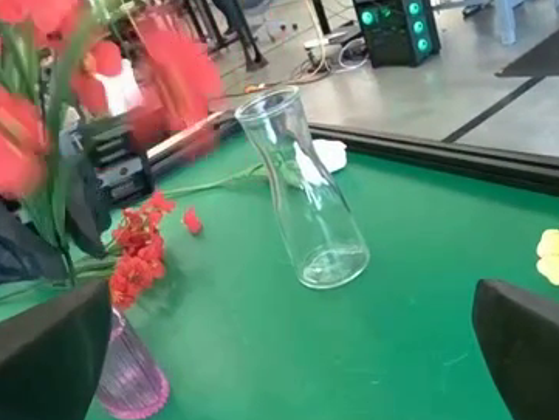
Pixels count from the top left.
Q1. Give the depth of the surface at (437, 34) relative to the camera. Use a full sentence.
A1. From the viewpoint of this photo, the surface at (437, 34) is 326.7 centimeters away.

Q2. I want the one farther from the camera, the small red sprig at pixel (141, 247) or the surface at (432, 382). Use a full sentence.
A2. Between the small red sprig at pixel (141, 247) and the surface at (432, 382), the one lying at greater depth is the small red sprig at pixel (141, 247).

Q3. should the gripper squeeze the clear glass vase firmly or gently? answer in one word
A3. gently

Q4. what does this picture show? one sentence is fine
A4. it shows a robot gripper's view of a green table with an empty clear glass vase, red flowers, and a pinkish-purple vase on the left.

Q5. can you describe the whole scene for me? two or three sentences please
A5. a clear, empty glass vase stands on a green tabletop, with red artificial flowers lying on the table and more in a pinkish-purple vase on the left. dark gripper fingers show at the lower corners, and a bit of a yellow flower is at the right edge. behind the table there's a grey floor with cables and a black computer case with glowing teal lights.

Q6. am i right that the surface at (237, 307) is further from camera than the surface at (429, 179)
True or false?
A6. false

